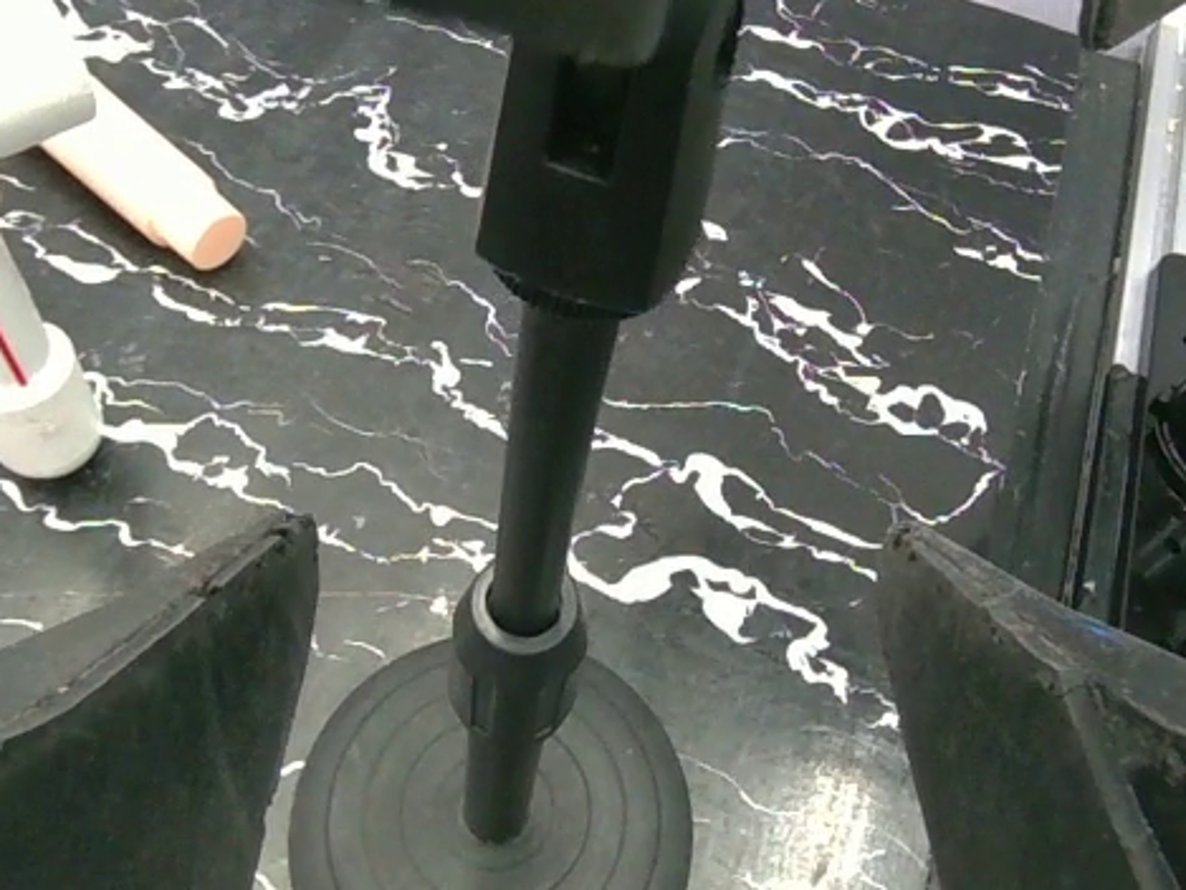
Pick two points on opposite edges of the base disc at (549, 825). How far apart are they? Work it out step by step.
Physical size ~ 11.1 cm
Edge pixels: (292, 825), (691, 825)
Size in pixels = 691 - 292 = 399 px
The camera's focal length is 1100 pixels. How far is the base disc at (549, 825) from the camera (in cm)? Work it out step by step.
Depth = focal length * physical size / size in pixels = 1100 * 11.1 / 399 = 30.6 cm
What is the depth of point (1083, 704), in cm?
8.6
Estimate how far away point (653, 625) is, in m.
0.35
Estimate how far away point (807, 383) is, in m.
0.41
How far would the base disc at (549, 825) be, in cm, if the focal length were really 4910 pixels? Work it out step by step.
Depth = focal length * physical size / size in pixels = 4910 * 11.1 / 399 = 136.6 cm
